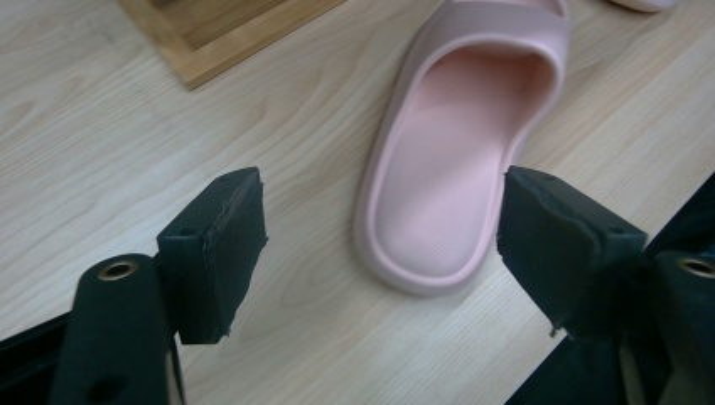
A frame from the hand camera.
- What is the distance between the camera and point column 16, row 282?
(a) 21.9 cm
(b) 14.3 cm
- a
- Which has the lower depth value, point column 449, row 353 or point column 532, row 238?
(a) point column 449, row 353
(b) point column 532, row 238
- b
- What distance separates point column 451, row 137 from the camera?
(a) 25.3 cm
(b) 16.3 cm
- a
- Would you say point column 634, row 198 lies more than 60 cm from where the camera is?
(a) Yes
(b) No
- b
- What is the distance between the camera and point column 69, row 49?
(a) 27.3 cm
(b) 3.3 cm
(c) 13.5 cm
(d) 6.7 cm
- a
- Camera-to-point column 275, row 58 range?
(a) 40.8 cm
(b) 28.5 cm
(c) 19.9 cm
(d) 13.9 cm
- b
